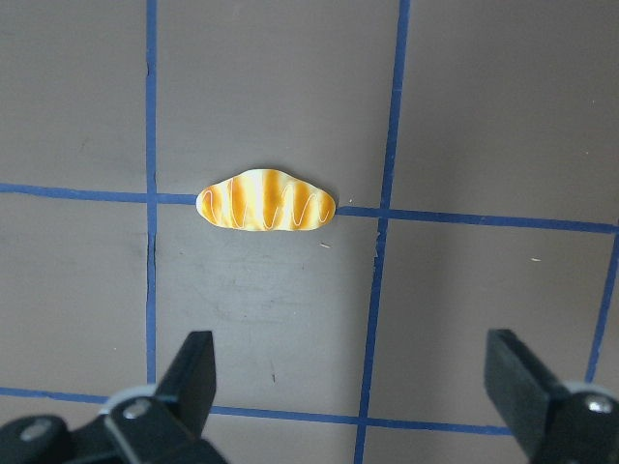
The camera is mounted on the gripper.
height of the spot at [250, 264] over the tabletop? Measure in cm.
0.0cm
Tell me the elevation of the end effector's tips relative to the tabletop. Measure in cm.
31.0cm
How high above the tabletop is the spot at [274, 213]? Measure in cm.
3.2cm
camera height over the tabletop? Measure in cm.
45.8cm
